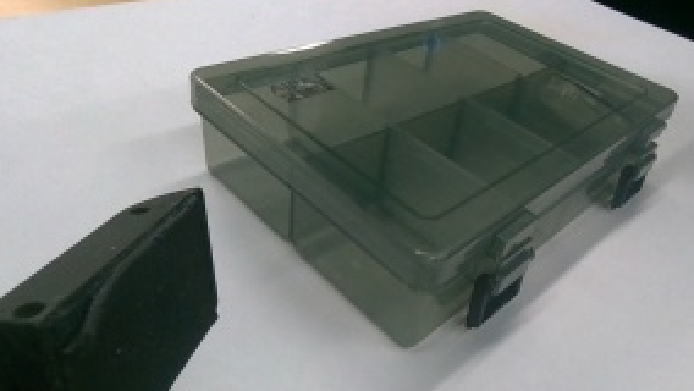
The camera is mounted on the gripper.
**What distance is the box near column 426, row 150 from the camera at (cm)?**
20.1

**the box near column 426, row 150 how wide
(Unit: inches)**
7.5

